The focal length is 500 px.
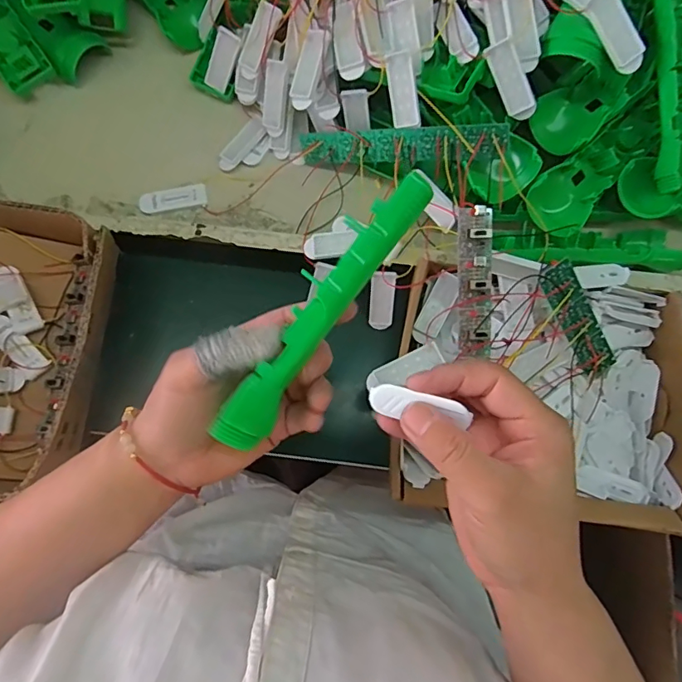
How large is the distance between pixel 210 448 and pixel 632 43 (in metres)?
0.374

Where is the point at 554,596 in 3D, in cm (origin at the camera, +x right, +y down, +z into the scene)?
(9.5, 11.4, 22.1)

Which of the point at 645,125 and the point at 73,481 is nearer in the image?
the point at 73,481

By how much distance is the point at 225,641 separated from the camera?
21.7cm

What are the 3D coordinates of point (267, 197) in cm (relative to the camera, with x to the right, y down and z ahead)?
(-6.3, -12.4, 42.8)

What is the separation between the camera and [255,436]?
0.830ft

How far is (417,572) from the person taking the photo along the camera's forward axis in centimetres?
40.4

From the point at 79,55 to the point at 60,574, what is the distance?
41.4 cm

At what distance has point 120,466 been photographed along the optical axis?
0.867 ft

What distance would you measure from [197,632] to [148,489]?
83 mm

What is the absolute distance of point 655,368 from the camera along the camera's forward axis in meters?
0.393

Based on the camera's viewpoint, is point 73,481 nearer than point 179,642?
No

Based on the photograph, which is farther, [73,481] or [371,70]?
[371,70]

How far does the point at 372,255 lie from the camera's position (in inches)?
9.58

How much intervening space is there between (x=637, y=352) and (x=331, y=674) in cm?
33.0

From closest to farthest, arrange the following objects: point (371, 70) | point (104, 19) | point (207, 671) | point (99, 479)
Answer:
point (207, 671)
point (99, 479)
point (371, 70)
point (104, 19)

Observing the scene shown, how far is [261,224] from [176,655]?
32.1cm

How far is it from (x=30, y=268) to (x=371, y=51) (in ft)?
1.045

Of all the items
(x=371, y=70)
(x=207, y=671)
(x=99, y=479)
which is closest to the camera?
(x=207, y=671)

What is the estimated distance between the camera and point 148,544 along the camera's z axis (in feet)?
1.189

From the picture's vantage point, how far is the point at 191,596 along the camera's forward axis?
238mm

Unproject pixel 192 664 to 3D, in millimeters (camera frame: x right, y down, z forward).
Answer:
(-61, 133, 204)

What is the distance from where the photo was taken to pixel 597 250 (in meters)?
0.378
